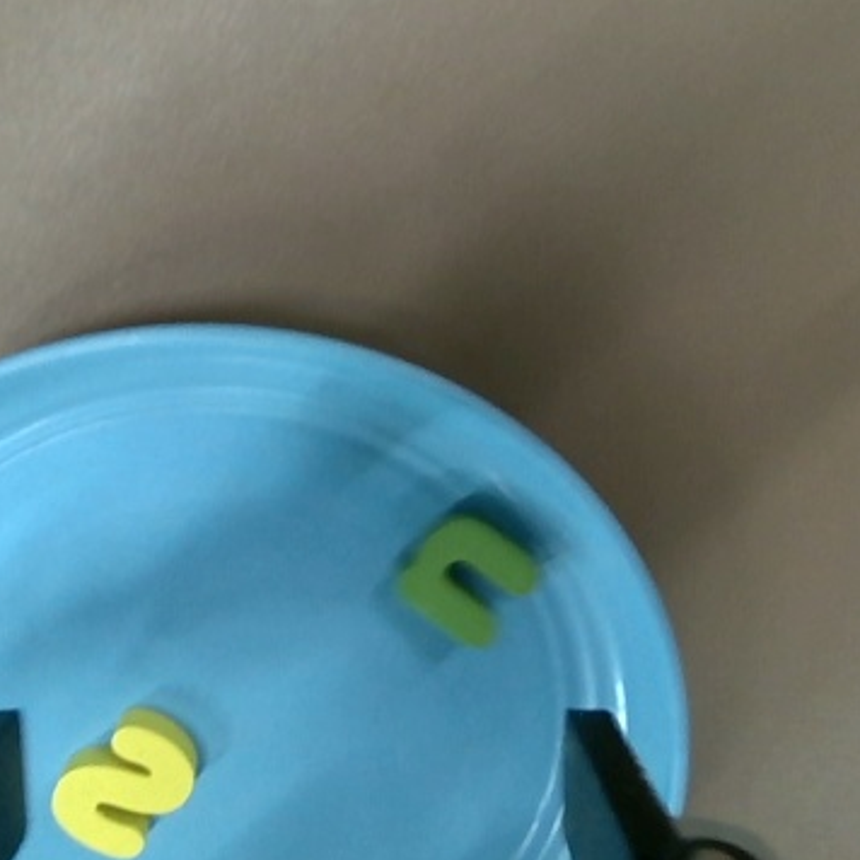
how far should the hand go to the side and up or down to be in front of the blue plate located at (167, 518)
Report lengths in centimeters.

2.8 cm left and 3.1 cm up, roughly.

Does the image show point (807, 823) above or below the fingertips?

In the image, point (807, 823) is below the fingertips.

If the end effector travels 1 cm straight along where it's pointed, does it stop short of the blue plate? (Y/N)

Y

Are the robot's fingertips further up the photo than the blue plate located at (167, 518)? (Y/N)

N.

